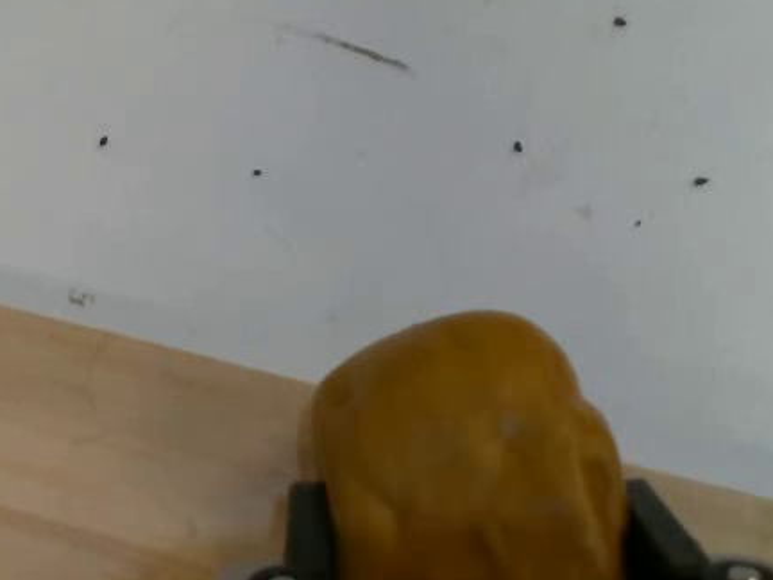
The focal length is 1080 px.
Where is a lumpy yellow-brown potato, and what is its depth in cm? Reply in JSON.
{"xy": [484, 480], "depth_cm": 15.8}
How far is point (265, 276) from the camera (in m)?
0.276
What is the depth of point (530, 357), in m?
0.171
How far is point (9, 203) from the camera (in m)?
0.291
